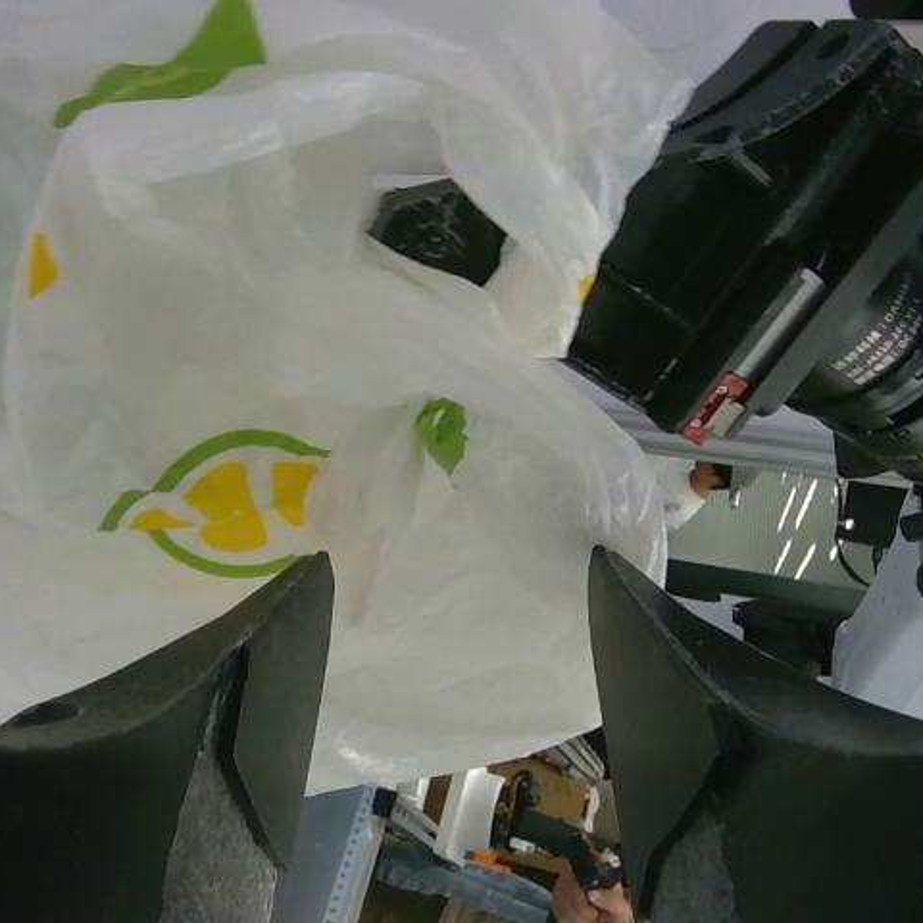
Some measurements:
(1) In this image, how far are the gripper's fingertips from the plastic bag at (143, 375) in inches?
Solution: 3.0 in.
